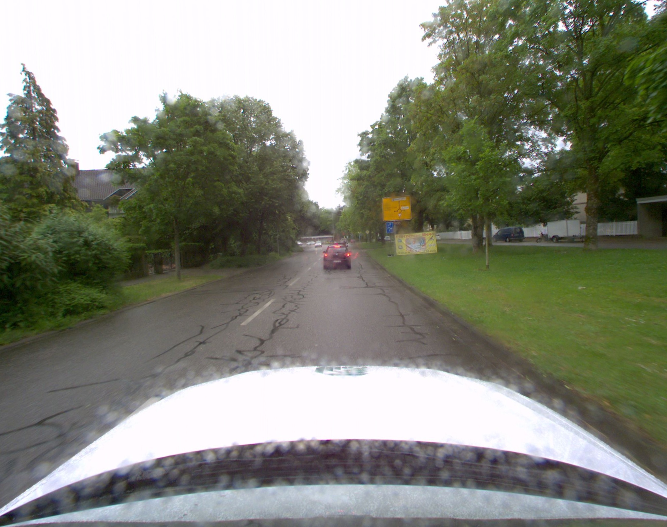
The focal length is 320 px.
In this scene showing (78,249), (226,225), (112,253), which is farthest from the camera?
(226,225)

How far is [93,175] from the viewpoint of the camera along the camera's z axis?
1567 inches

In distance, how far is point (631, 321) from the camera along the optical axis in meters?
4.93

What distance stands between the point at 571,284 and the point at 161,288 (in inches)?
557

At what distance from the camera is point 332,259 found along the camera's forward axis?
19.5 meters

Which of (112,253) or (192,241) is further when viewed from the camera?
(192,241)

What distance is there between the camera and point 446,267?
48.2 ft

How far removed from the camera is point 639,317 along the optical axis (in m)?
5.08

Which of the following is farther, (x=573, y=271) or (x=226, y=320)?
(x=573, y=271)

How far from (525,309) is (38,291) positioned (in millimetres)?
10208

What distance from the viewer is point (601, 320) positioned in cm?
508

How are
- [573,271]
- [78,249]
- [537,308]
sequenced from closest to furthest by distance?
[537,308], [78,249], [573,271]

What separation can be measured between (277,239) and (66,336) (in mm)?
31763

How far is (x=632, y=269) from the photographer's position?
980cm

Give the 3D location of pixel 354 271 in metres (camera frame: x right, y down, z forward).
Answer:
(1.21, 0.41, 18.20)

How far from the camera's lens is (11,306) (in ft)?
22.1

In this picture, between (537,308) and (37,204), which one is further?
(37,204)

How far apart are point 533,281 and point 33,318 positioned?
12.1 metres

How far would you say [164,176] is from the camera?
13581 mm

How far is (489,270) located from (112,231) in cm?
1281

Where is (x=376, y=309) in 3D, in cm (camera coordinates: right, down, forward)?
(102, 106, 764)

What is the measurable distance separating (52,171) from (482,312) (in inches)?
900

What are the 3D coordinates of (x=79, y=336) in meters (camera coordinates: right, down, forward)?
(-6.16, 1.73, 7.98)
